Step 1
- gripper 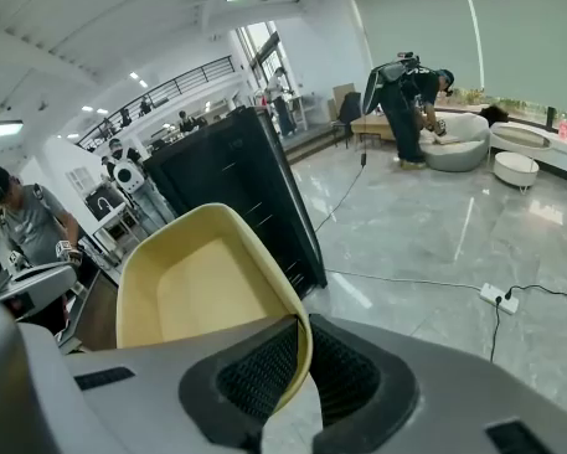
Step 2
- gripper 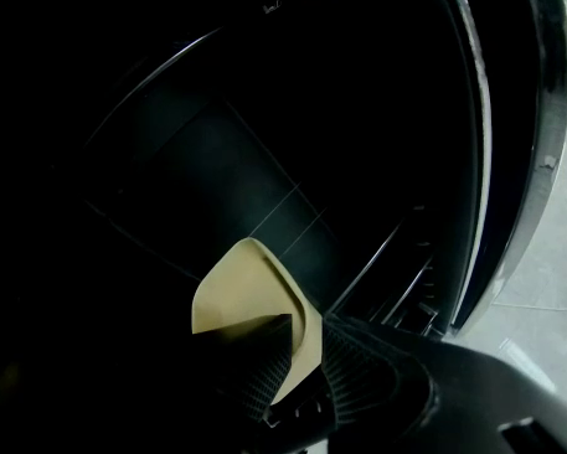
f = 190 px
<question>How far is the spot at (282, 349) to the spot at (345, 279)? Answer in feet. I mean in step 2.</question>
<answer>Looks like 0.3 feet.</answer>
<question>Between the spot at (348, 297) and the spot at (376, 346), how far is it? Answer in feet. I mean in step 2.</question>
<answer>Roughly 0.4 feet in a straight line.</answer>
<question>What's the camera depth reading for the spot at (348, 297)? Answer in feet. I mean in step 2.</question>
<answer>Close to 0.5 feet.</answer>
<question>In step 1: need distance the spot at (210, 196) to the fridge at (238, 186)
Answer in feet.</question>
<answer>It comes to 0.4 feet.</answer>
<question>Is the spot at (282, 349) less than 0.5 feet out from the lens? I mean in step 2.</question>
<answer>Yep</answer>
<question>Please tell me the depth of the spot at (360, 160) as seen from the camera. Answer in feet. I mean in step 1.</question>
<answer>About 7.8 feet.</answer>
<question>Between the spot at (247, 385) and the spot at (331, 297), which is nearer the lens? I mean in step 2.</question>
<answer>That's the spot at (247, 385).</answer>
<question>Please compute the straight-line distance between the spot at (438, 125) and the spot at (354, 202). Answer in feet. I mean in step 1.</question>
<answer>About 4.0 feet apart.</answer>
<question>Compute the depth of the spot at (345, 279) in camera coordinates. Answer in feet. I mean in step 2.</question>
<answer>Roughly 0.5 feet.</answer>
